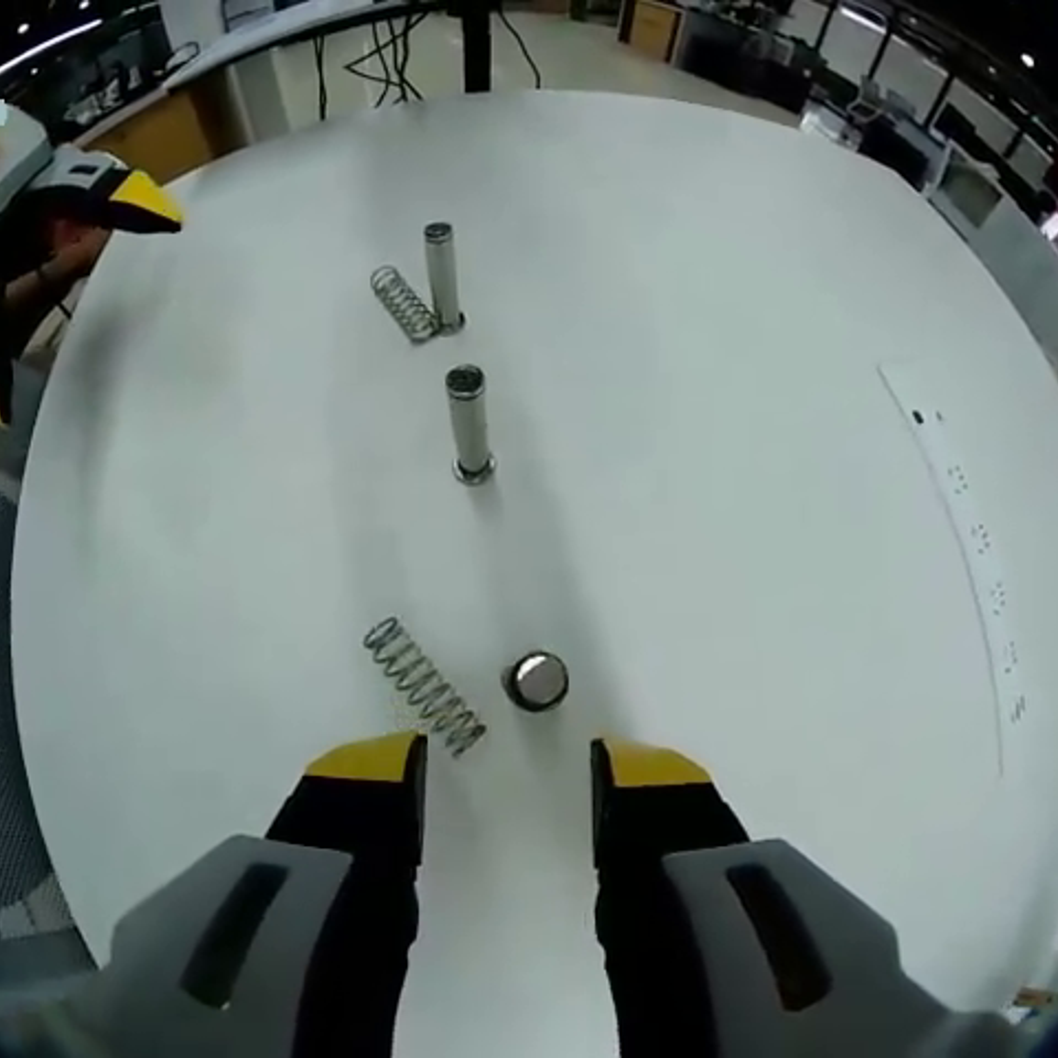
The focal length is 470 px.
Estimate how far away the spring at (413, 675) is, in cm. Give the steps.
Real size ≈ 5.5 cm
Endpoints: (373, 626), (471, 746)
Size in the image = sqrt((471 - 373)^2 + (746 - 626)^2) = 155 px
Depth = focal length * real size / size in the image = 470 * 5.5 / 155 = 16.7 cm
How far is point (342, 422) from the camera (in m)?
0.191
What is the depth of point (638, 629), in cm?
16.6
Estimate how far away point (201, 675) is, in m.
0.156
